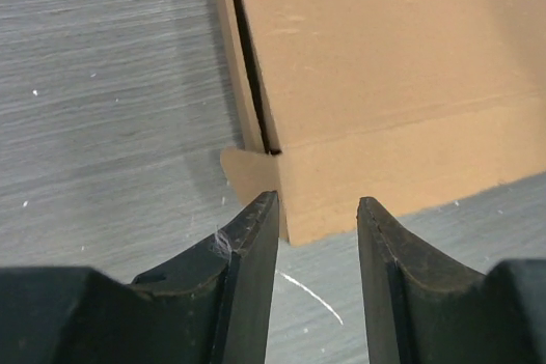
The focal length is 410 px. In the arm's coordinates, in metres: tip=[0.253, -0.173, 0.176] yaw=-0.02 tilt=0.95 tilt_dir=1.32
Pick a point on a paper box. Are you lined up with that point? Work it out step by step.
Paper box: at (417, 67)
Where the gripper would land if lowered vertically: (266, 185)
Gap right in the picture ≈ 0.093 m
Gap up in the picture ≈ 0.074 m
Picture right, in the arm's axes = (cos(yaw), sin(yaw)) = (cos(-0.02), sin(-0.02)) = (1.000, -0.020)
Picture up, in the arm's axes = (-sin(yaw), cos(yaw)) = (0.020, 1.000)
Move = gap right * picture right + gap up * picture up = 0.093 * (1.000, -0.020) + 0.074 * (0.020, 1.000) = (0.094, 0.072) m
Target = tip + move = (0.253, -0.173) + (0.094, 0.072) = (0.347, -0.101) m
Distance to move = sqrt(0.094^2 + 0.072^2) = 0.118 m
Lined up (within 0.02 m)? 0.118 >= 0.02, so no
